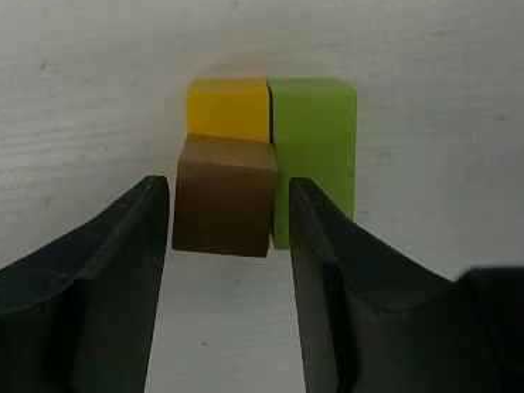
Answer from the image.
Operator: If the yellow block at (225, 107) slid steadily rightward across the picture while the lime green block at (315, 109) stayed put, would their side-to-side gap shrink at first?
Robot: Yes.
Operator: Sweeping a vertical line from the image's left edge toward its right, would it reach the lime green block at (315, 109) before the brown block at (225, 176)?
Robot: No.
